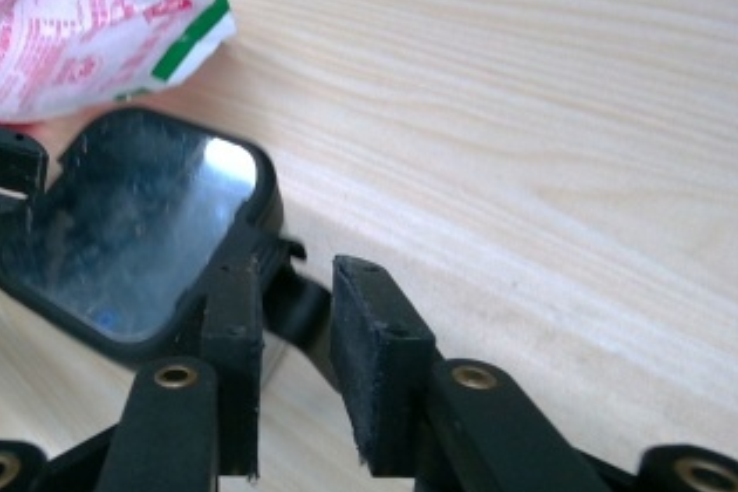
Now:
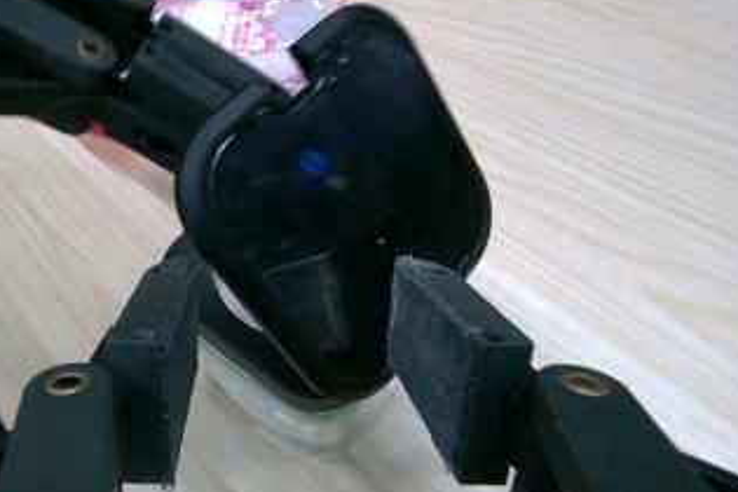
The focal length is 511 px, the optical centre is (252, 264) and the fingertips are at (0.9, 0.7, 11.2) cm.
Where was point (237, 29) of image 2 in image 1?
[93, 3]
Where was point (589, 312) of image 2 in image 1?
[475, 220]
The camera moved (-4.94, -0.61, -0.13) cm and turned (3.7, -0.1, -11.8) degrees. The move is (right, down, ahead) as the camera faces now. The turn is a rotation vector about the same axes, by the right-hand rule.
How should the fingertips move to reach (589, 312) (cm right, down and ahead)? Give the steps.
In image 1: (475, 220)
Lens distortion: small
Corrected for the turn = (475, 220) rotated by (-3.7, 0.1, 11.8) degrees = (477, 299)
Parallax in x = 477 - 589 = -112 px
Pixels from centre = 477 - 252 = 225 px
Depth = (focal length · move right - pixels from centre · move ahead) / parallax = (511 · (-4.94) - 225 · (-0.13)) / (-112) = (-2524.34 - (-29.25)) / (-112) = -2495.09 / (-112) = 22.3 cm
Right of the camera ≈ 14.9 cm
Down from the camera ≈ 2.1 cm
From the fingertips = (right, down, depth) - fingertips = (14.9, 2.1, 22.3) - (0.9, 0.7, 11.2) = (14.0, 1.4, 11.1) cm
Between the fingers? no
